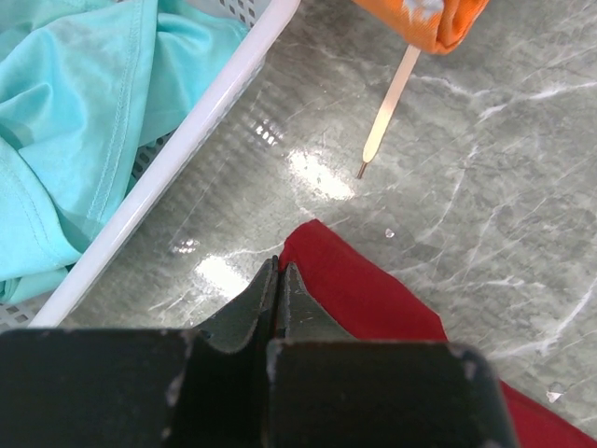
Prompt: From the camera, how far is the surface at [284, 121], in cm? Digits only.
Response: 29.1

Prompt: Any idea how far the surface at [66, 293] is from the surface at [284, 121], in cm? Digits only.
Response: 19.1

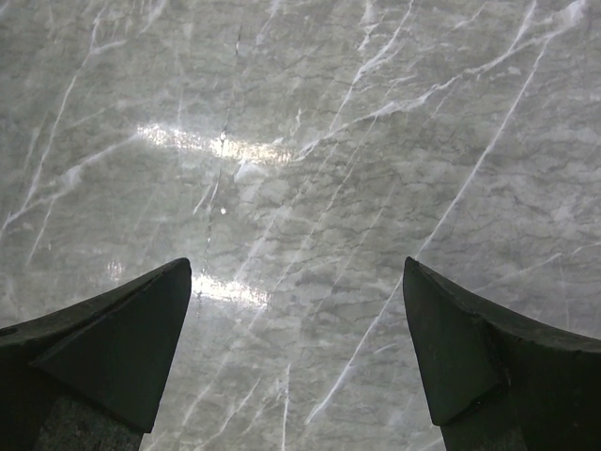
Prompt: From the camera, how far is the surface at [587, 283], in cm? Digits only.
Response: 26.2

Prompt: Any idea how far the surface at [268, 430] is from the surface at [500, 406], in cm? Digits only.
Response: 25.4

